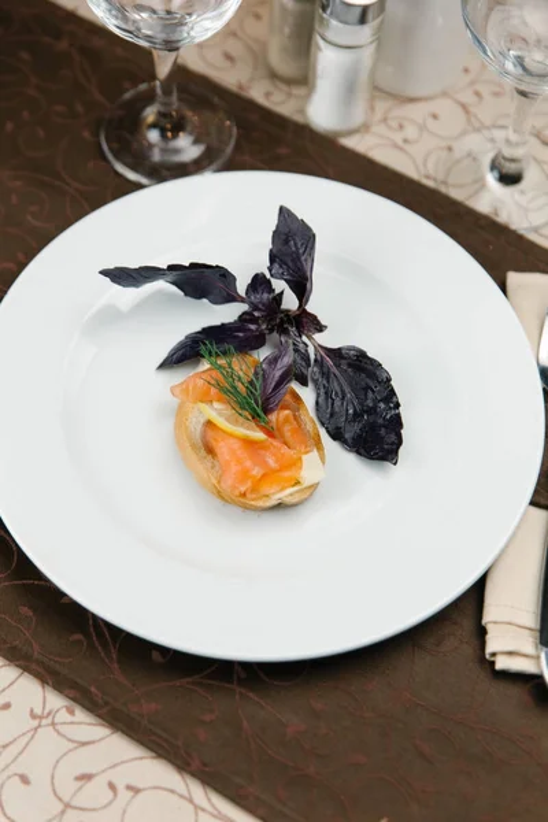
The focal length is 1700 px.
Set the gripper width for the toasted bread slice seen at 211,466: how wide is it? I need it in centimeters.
7.1 cm
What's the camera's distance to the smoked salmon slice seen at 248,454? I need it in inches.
31.3 in
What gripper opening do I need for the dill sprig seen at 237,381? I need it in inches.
0.9 in
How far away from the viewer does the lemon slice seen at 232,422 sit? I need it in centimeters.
81.3 cm
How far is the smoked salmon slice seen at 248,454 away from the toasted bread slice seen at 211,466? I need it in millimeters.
23 mm
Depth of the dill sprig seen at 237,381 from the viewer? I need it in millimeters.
823 mm
